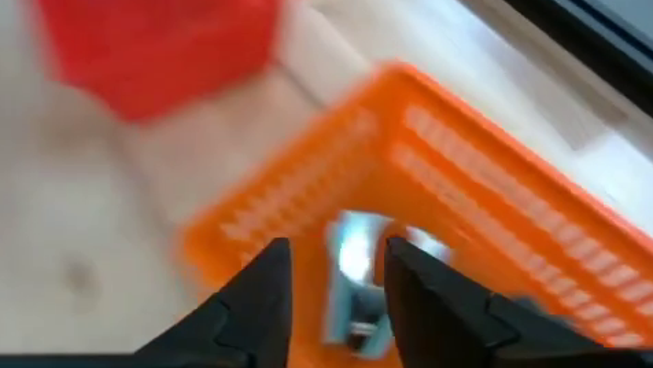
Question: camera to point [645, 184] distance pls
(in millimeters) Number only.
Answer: 219

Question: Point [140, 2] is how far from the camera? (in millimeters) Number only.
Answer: 271

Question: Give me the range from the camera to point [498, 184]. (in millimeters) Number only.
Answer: 176

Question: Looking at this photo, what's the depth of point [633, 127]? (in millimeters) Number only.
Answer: 234

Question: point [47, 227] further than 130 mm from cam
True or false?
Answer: True.

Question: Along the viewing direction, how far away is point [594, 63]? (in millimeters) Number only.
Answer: 249

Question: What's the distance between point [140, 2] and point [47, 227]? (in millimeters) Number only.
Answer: 150

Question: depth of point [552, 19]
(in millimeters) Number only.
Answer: 261

